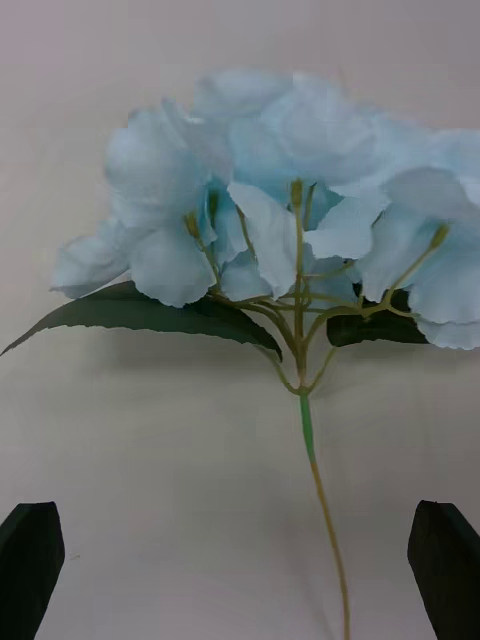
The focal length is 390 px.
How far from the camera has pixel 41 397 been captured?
198mm

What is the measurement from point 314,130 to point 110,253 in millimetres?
81

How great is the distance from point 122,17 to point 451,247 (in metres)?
0.180

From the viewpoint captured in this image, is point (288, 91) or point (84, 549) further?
point (84, 549)

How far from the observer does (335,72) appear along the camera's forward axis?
188 millimetres

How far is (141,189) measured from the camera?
0.121m

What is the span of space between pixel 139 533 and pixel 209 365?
0.323 feet

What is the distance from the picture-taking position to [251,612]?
21.4cm

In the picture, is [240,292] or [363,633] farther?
[363,633]

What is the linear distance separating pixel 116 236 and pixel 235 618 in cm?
21.3

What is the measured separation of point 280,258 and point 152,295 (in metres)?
0.047

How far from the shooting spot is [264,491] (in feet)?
0.679

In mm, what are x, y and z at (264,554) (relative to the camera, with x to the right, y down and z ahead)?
(14, 127, 211)

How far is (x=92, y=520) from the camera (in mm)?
205

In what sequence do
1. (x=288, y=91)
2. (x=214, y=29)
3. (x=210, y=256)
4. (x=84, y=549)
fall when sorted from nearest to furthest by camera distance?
(x=288, y=91) → (x=210, y=256) → (x=214, y=29) → (x=84, y=549)

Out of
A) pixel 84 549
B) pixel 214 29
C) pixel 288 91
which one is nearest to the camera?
pixel 288 91

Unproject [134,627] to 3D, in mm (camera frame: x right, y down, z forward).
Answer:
(-57, 169, 212)

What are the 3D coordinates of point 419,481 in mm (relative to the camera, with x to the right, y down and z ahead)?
(98, 87, 210)

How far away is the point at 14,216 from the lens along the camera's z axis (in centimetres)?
18.9

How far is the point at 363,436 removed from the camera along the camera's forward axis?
206mm

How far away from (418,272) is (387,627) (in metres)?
0.209

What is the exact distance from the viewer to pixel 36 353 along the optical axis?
19.6 centimetres

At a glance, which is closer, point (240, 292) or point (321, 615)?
point (240, 292)
